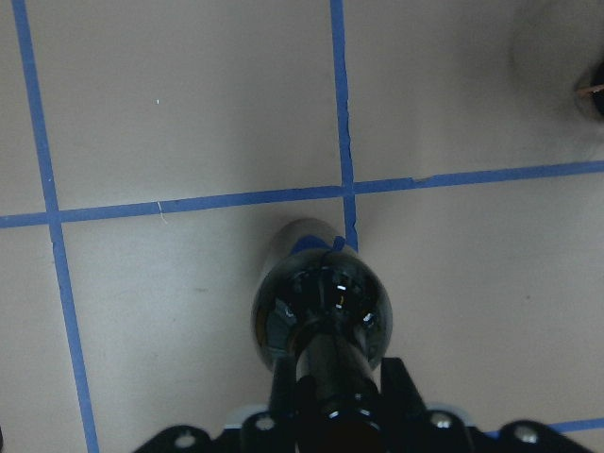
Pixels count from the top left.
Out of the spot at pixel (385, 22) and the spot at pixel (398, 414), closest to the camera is the spot at pixel (398, 414).
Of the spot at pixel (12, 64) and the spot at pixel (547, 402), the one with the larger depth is the spot at pixel (547, 402).
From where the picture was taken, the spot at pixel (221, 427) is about 385 millimeters away.
